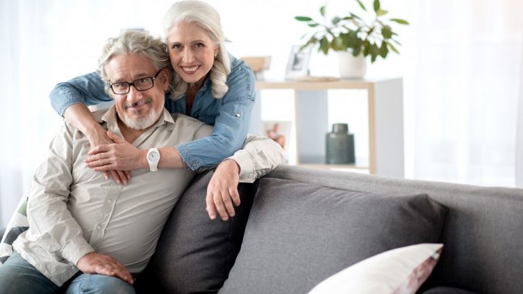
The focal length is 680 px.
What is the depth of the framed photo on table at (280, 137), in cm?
441.4
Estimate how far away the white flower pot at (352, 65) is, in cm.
420.7
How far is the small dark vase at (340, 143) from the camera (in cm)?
420.3
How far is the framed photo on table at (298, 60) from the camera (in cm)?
443.0
